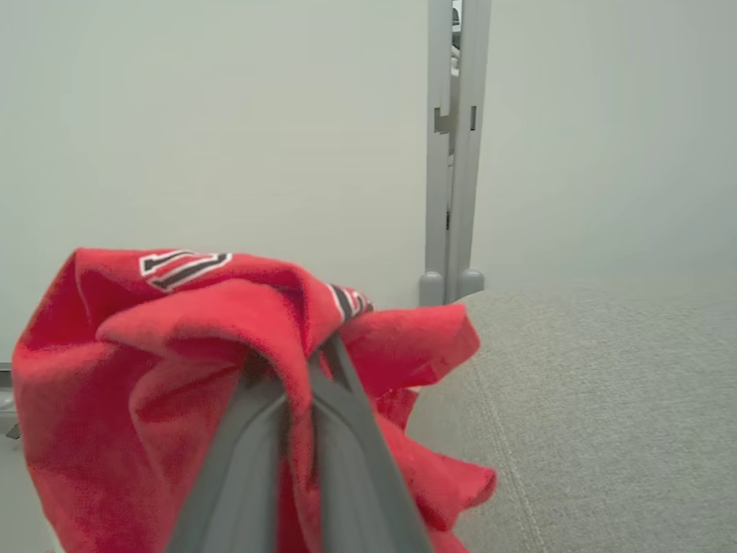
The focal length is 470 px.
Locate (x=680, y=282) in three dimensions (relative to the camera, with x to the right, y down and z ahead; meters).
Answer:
(0.291, 0.006, 0.496)

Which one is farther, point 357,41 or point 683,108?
point 683,108

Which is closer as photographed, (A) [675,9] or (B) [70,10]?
(B) [70,10]

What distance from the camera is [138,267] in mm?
110

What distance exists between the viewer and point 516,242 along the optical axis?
812 millimetres

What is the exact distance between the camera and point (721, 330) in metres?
0.414

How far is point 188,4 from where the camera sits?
62.7 centimetres

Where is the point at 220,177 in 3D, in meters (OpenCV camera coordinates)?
(-0.242, -0.162, 0.733)

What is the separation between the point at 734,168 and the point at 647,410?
617 mm

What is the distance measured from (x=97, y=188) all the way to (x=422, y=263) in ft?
1.868

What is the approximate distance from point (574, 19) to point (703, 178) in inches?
12.47

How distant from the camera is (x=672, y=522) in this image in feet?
0.890

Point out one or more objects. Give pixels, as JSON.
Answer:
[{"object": "cloth", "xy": [128, 368]}]

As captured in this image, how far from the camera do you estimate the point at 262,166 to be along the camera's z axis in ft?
2.401

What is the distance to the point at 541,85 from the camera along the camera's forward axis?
71.6cm

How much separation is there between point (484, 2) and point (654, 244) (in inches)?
18.25

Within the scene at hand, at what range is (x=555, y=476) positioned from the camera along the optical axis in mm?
315

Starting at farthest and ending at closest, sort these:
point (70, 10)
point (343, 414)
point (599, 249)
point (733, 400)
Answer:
point (599, 249) → point (70, 10) → point (733, 400) → point (343, 414)
